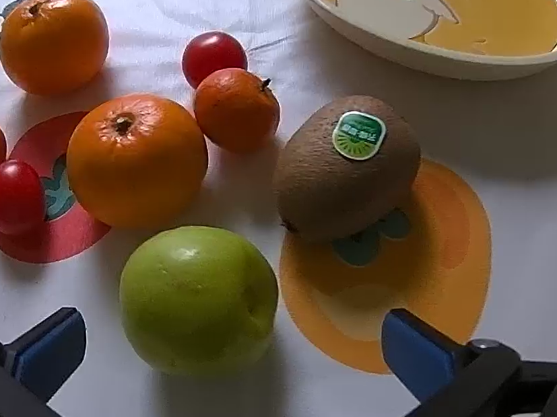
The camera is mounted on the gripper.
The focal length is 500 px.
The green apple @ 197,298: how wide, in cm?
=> approx. 5.2 centimeters
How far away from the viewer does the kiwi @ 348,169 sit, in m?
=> approx. 0.179 meters
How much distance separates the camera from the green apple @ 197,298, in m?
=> approx. 0.148 meters
